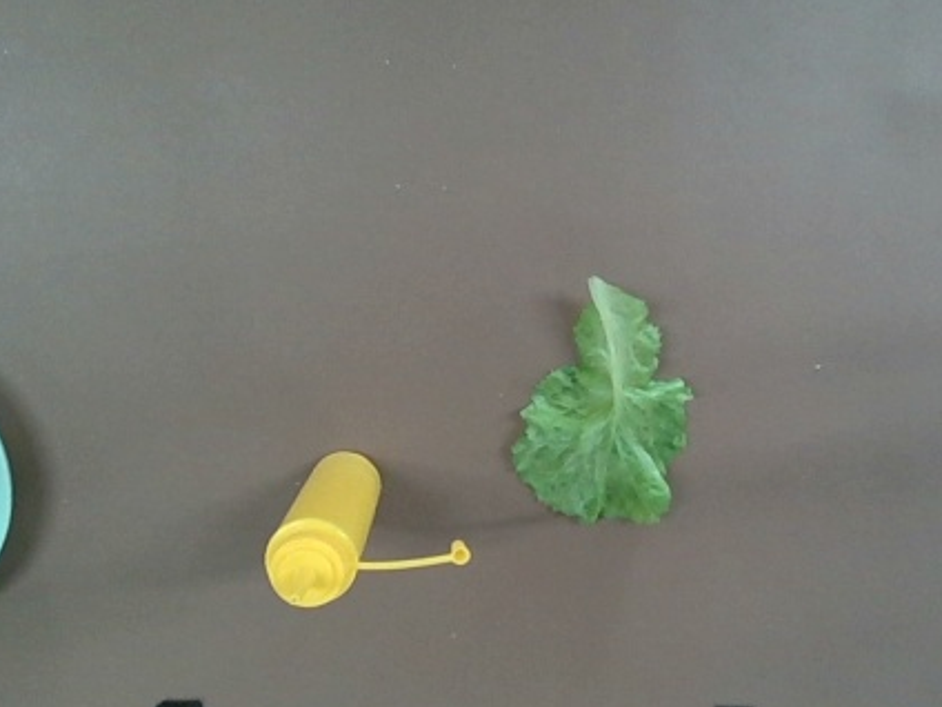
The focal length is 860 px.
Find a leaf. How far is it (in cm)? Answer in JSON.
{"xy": [598, 443], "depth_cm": 57.2}
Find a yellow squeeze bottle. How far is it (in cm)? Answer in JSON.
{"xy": [318, 543], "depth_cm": 43.2}
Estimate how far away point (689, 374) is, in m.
0.58
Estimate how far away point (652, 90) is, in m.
0.54
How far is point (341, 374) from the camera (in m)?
0.56
